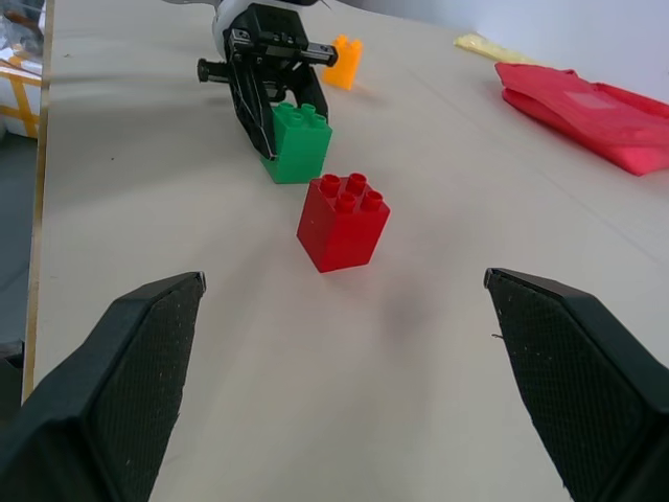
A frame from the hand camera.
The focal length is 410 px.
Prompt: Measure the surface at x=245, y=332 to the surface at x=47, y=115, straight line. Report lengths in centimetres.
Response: Roughly 19.6 cm.

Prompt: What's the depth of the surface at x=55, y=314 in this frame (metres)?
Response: Roughly 0.156 m.

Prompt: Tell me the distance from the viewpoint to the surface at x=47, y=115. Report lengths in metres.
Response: Roughly 0.249 m.

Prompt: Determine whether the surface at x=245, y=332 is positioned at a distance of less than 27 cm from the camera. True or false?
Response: True.

